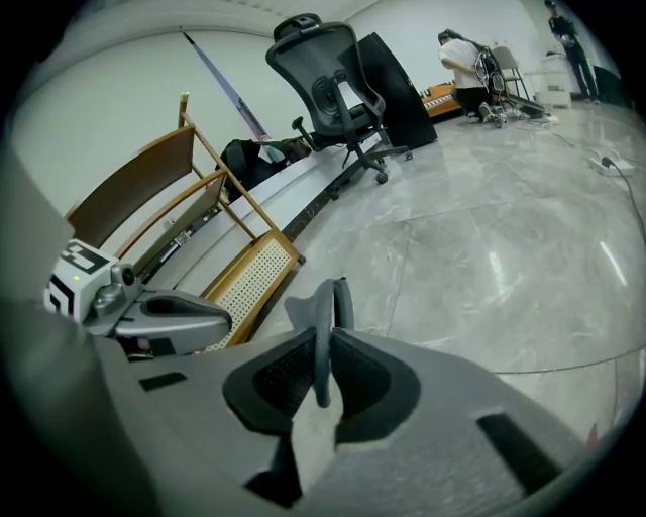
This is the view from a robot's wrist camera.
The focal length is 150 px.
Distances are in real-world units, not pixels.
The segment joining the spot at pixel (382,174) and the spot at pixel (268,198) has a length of 688 millimeters.
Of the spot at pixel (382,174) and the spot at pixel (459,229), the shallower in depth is the spot at pixel (459,229).
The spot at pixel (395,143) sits 1138 millimeters from the camera.
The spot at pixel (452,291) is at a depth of 230 millimeters.
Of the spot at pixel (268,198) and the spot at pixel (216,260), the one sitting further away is the spot at pixel (268,198).
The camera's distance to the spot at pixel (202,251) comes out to 572 millimeters.
